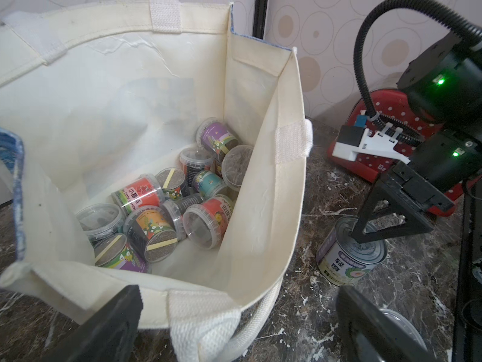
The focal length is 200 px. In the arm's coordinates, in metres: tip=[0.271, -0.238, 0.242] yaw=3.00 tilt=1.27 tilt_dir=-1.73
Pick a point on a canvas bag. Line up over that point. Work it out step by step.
Canvas bag: at (88, 89)
Going straight down, the gripper lands at: (237, 310)
Gap right in the picture: about -0.179 m
Gap up in the picture: about 0.211 m
Picture right, in the arm's axes = (cos(yaw), sin(yaw)) = (cos(3.00), sin(3.00)) = (-0.990, 0.141)
Picture up, in the arm's axes = (-sin(yaw), cos(yaw)) = (-0.141, -0.990)
Move = gap right * picture right + gap up * picture up = -0.179 * (-0.990, 0.141) + 0.211 * (-0.141, -0.990) = (0.147, -0.234) m
Goal = tip + move = (0.271, -0.238) + (0.147, -0.234) = (0.418, -0.472) m
Distance to move = sqrt(0.147^2 + (-0.234)^2) = 0.276 m
Lined up already (within 0.02 m)? 0.276 >= 0.02, so no
